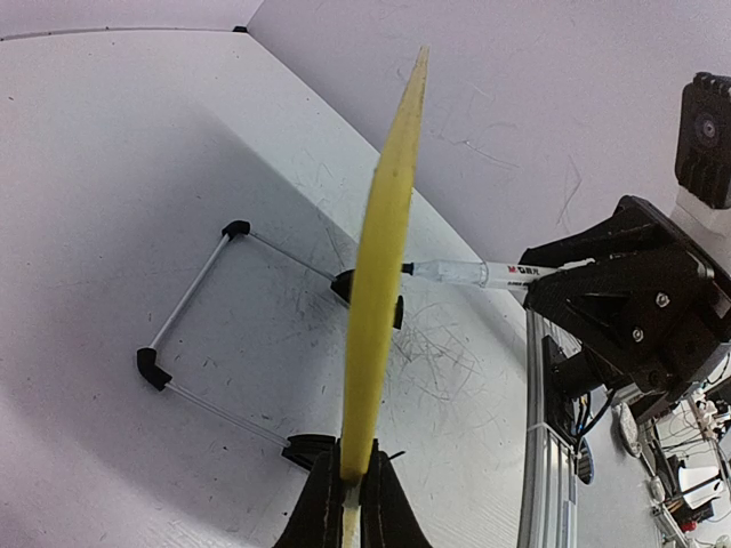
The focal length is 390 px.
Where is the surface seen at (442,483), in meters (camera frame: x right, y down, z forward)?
(0.072, 0.181, 0.285)

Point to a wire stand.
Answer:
(151, 368)

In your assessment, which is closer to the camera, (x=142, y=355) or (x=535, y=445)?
(x=142, y=355)

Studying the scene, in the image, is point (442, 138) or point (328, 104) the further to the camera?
point (328, 104)

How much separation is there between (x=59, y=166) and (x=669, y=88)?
2.505ft

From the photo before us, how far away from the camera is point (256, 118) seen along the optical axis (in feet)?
1.44

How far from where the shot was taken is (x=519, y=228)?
0.62m

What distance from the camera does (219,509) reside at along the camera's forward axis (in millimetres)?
173

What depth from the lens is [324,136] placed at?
1.733 ft

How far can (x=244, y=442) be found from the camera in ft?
0.69

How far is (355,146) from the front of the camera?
579 mm

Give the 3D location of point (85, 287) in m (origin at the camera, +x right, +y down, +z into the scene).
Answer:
(-0.162, 0.012, 0.194)

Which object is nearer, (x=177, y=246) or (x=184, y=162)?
(x=177, y=246)

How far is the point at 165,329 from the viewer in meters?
0.22

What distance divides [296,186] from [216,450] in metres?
0.28

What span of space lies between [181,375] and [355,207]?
1.011 feet

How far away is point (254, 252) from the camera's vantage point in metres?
0.31

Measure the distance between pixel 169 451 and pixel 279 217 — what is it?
23.3 cm
